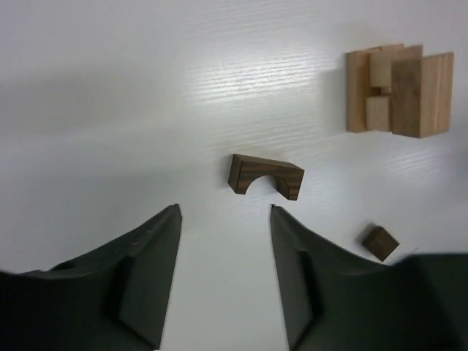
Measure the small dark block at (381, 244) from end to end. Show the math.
Physical span ≈ 3.3 cm
Edge pixels: (370, 233), (390, 253)
Span in the image = √((390 - 370)² + (253 - 233)²) = 28 px
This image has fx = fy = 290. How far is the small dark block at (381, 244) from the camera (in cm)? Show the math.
Depth = focal length × physical span / span in the image = 290 × 3.3 / 28 = 34.2 cm
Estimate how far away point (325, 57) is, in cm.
25.8
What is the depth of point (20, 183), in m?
0.225
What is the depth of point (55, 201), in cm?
23.4
